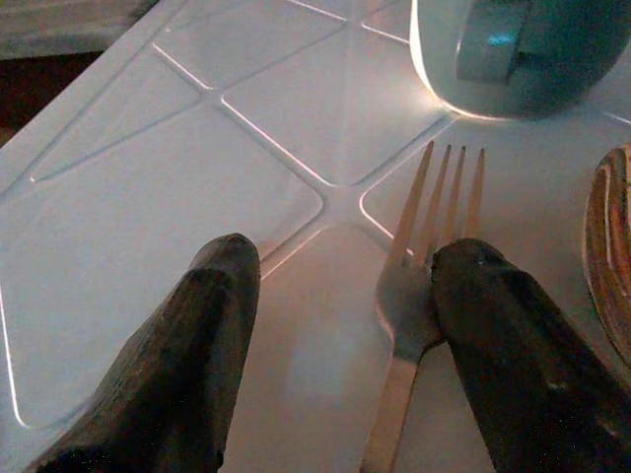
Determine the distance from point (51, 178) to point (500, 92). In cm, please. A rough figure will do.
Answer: 17 cm.
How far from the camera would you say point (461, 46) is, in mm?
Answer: 139 mm.
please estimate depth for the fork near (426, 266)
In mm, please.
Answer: 107 mm.
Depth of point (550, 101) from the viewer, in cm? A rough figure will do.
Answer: 14 cm.
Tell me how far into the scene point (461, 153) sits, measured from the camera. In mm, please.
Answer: 138 mm.
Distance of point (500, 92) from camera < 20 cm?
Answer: Yep.
